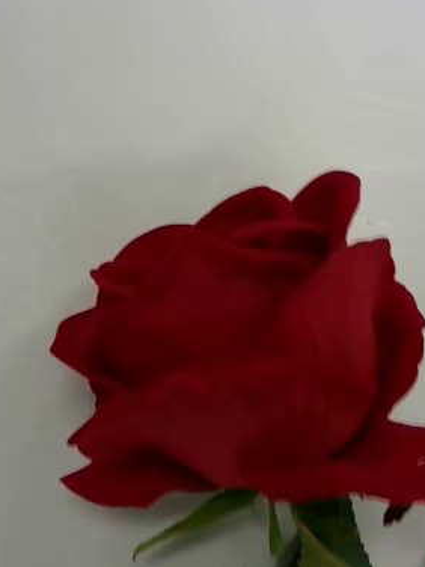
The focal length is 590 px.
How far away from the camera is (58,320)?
0.155 meters

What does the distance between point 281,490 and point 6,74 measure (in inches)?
5.12

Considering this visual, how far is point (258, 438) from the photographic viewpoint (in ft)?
0.377

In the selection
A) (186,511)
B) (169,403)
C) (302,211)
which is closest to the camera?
(169,403)

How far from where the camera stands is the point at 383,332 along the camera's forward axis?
0.434 feet

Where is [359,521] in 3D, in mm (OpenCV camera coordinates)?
(45, 72, 172)

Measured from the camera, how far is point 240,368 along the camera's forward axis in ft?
0.348

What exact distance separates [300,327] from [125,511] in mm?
76

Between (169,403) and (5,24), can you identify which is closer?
(169,403)

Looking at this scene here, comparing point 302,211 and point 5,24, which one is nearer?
point 302,211

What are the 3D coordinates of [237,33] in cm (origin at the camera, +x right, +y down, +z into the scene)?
(0.8, -7.9, 19.9)

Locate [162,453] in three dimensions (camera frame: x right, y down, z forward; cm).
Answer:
(-1.1, 3.7, 12.6)

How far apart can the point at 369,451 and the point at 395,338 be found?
2.6cm

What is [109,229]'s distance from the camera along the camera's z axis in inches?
6.55

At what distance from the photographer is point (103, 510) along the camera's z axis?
0.481 feet

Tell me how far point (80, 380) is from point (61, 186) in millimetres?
53

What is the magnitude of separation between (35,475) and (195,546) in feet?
0.153

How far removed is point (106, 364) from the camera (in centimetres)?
11.9

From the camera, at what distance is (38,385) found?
149mm

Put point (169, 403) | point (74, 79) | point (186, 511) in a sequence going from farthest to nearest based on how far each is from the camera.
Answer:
point (74, 79)
point (186, 511)
point (169, 403)

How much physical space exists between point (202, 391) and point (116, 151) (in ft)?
0.303

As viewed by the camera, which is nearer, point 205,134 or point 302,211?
point 302,211

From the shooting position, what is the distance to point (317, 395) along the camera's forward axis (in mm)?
114
